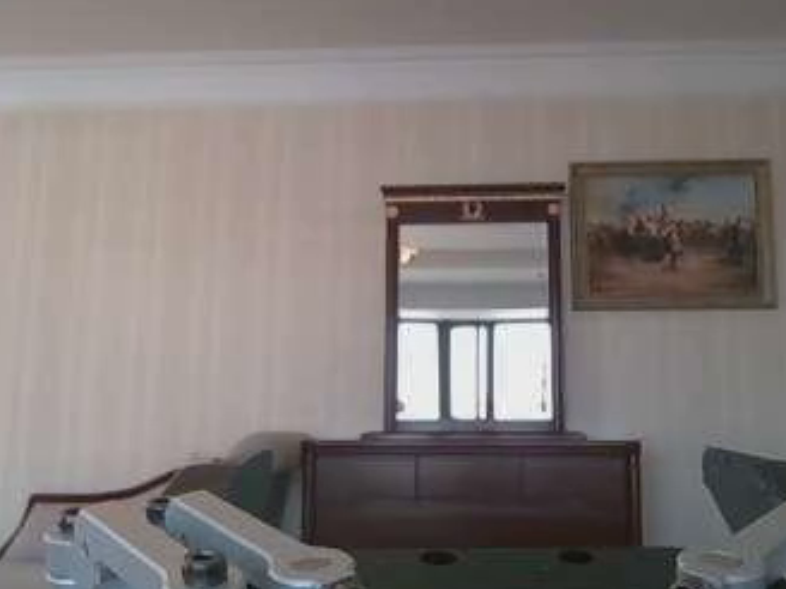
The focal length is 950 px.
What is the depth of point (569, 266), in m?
3.85
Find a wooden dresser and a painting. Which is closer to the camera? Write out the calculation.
Wooden dresser: at (377, 489), depth ~ 327.4 cm
Painting: at (664, 233), depth ~ 385.4 cm
Depths: 327.4 < 385.4
Closer to the camera: wooden dresser
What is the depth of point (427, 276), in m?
3.85
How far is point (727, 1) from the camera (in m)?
3.57
